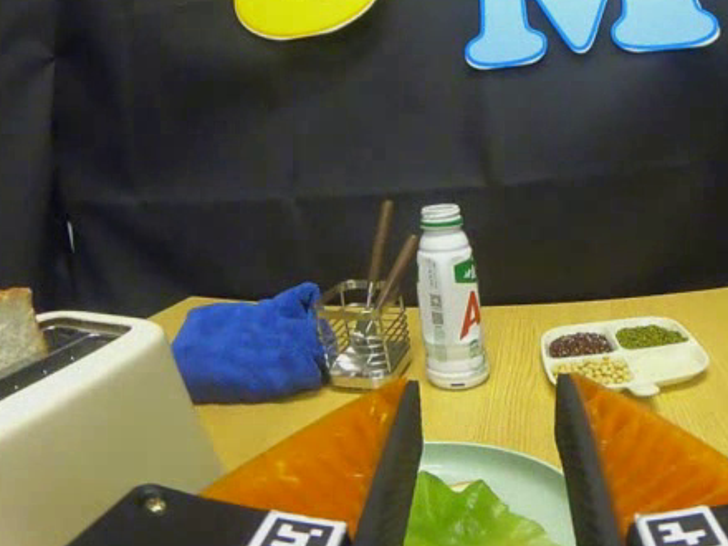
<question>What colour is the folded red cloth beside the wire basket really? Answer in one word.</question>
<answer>Blue</answer>
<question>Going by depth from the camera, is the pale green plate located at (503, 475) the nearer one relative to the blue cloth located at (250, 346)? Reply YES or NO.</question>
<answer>YES.</answer>
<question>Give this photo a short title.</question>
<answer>Robot gripper at a breakfast table</answer>
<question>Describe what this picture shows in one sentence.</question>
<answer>A gripper with orange fingers reaches over a table holding a plate with a lettuce leaf, a toaster with bread, a blue cloth, a wire basket of utensils, a white bottle and a divided tray of beans.</answer>
